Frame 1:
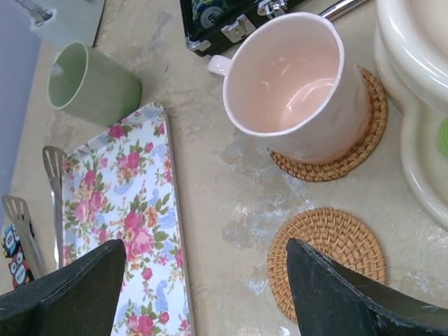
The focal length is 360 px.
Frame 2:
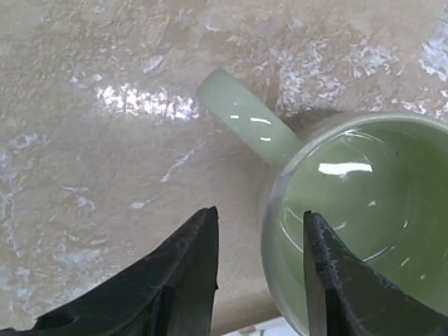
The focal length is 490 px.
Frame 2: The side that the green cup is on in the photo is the right.
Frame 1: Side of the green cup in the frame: left.
